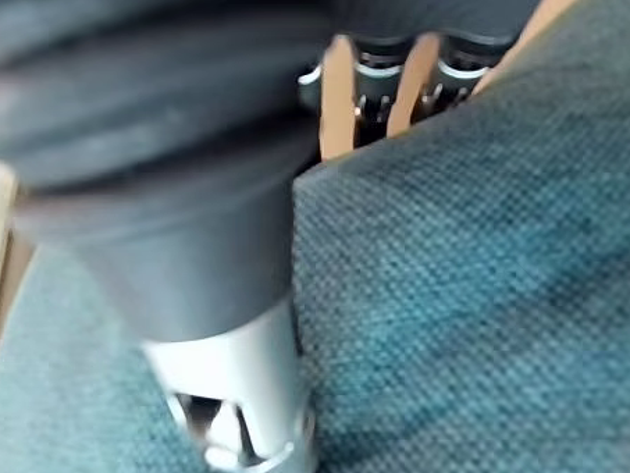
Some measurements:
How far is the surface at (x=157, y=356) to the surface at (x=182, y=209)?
0.027 metres.
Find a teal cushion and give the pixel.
(x=538, y=324)
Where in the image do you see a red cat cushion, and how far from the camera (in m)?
Not in view.
